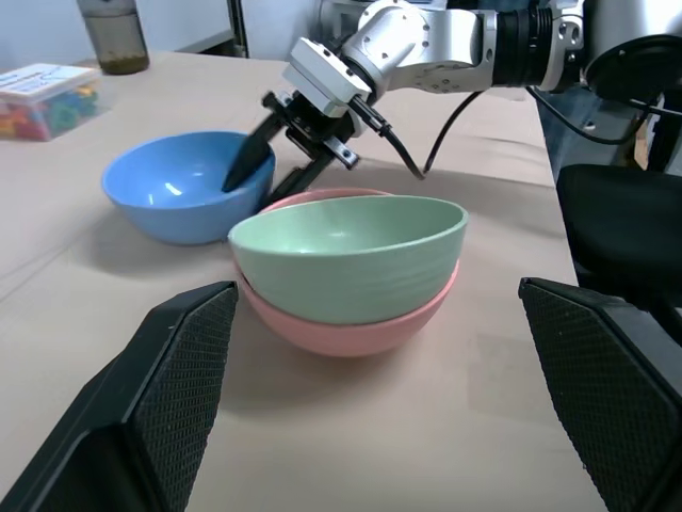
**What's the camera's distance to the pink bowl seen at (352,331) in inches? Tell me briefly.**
Depth: 7.9 inches.

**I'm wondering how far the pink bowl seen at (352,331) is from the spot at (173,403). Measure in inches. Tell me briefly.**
About 5.5 inches, straight-line.

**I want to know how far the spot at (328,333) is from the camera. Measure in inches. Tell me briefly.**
8.0 inches from the camera.

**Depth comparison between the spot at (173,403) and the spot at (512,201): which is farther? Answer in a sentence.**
The more distant is the spot at (512,201).

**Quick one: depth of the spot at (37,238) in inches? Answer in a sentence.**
Its depth is about 14.1 inches.

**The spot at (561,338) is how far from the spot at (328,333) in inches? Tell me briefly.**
approx 5.2 inches

